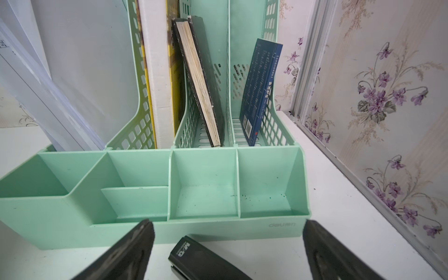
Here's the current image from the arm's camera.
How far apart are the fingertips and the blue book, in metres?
0.264 meters
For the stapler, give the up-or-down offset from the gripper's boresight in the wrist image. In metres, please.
Down: 0.073 meters
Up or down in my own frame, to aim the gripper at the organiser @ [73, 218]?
Down
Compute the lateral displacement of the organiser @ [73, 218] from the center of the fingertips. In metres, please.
Left: 0.154 meters
